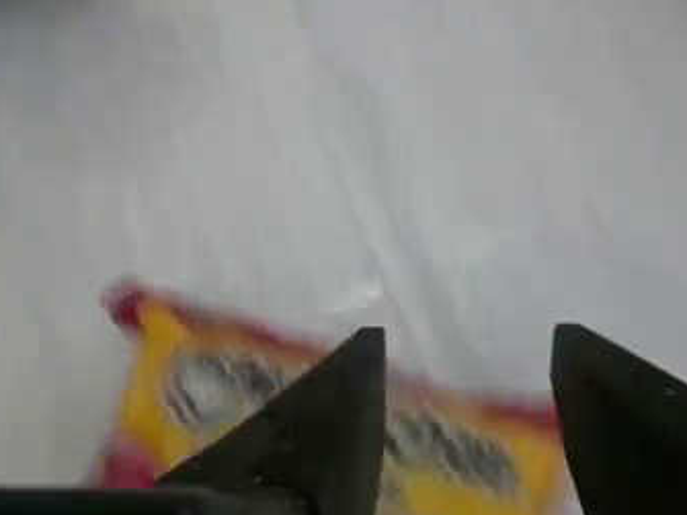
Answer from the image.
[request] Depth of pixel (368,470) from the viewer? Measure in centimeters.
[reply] 8.5
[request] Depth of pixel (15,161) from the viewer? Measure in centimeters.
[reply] 22.8
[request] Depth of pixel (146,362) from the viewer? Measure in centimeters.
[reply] 18.1
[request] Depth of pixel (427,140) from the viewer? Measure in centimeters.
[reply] 23.8
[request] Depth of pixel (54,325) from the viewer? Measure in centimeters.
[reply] 21.7
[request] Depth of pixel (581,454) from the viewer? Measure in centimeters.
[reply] 8.9
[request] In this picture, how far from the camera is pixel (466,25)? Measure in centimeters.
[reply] 25.0
